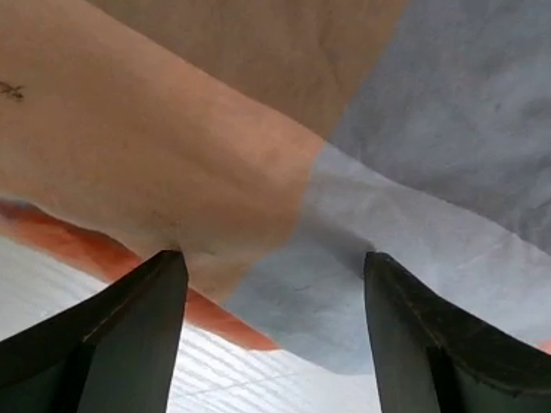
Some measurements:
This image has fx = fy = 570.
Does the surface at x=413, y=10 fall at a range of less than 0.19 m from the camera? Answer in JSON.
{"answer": true}
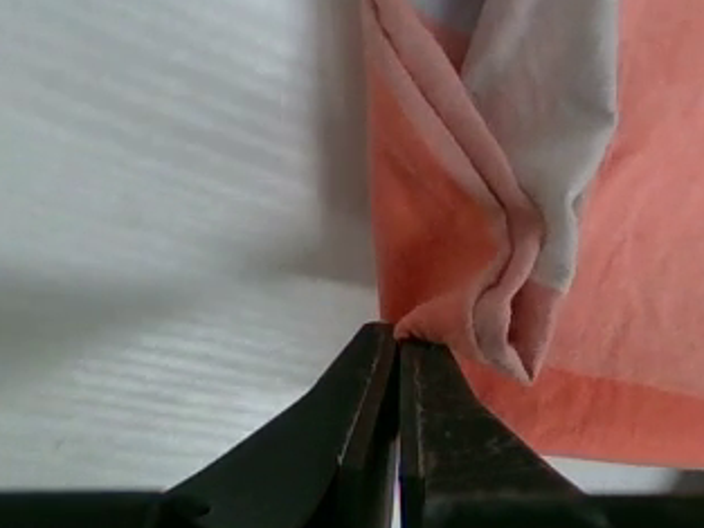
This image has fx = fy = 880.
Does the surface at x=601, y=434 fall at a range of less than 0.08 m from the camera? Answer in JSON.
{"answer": false}
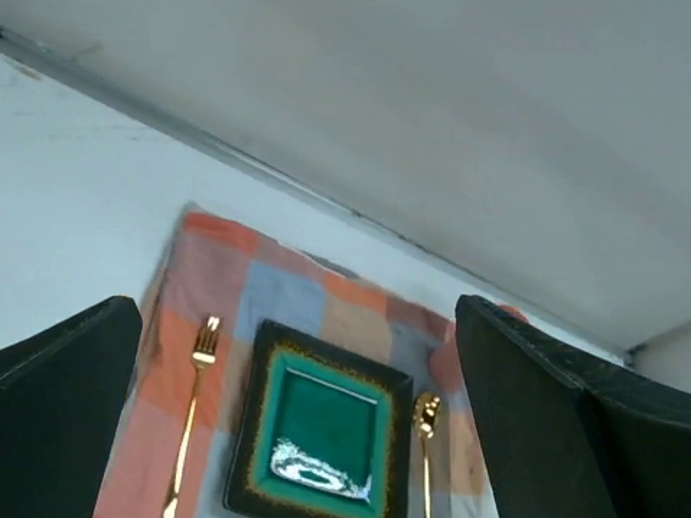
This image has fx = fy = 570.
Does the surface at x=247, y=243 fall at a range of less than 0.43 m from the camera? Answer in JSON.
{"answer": false}
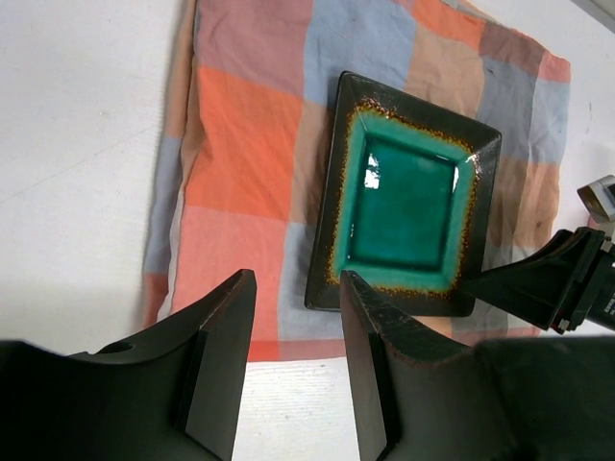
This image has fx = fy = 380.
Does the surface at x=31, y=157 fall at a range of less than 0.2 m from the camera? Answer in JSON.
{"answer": false}
